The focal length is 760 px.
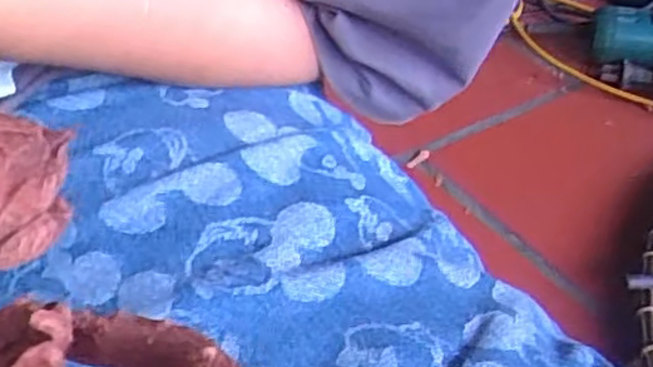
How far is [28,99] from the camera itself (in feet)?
0.98

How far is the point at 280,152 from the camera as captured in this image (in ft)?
0.95

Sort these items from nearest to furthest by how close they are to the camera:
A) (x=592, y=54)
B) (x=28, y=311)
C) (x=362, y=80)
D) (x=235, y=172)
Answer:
(x=28, y=311) < (x=235, y=172) < (x=362, y=80) < (x=592, y=54)

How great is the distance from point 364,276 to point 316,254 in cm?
2.0

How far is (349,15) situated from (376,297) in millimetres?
112

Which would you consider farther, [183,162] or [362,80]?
[362,80]

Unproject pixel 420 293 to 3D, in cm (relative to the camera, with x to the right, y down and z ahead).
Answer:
(3.2, 3.7, 25.3)

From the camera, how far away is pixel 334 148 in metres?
0.30

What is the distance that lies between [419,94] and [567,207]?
26.1 centimetres

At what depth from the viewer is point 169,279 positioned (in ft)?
0.85

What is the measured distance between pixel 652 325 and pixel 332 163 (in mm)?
219

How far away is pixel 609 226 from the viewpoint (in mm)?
508

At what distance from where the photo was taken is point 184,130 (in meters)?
0.29

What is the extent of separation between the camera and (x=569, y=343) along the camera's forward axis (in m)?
0.27

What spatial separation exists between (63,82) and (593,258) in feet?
1.12

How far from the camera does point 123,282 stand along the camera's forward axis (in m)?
0.27

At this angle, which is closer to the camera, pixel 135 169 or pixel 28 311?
pixel 28 311

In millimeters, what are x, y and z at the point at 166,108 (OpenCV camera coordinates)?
(-62, -29, 298)

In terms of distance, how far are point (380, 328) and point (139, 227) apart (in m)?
0.09

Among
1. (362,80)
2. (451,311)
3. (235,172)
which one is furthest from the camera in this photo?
(362,80)

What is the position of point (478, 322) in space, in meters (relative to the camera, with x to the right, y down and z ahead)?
(0.050, 0.046, 0.247)

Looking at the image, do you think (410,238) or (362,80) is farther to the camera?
(362,80)

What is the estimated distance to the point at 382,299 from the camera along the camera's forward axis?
0.25 meters
